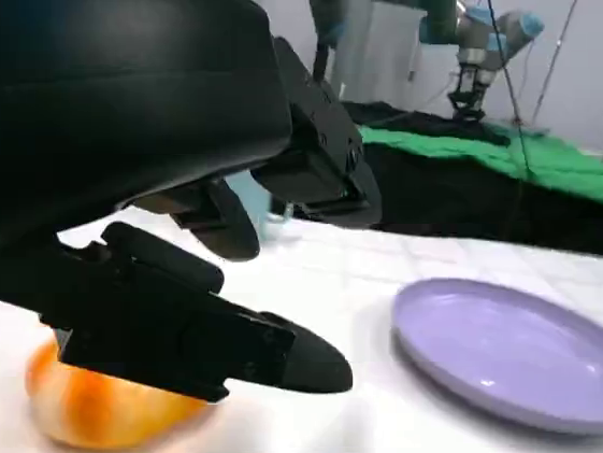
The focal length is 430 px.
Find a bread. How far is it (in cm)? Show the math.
Pixel: (101, 407)
Opposite edges: (26, 377), (162, 435)
Apparent size = √((162 - 26)² + (435 - 377)²) = 148 px
True size ≈ 7.9 cm
Depth = focal length · true size / apparent size = 430 · 7.9 / 148 = 23.0 cm
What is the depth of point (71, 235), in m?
0.47
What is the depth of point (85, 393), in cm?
21.0
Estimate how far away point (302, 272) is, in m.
0.46
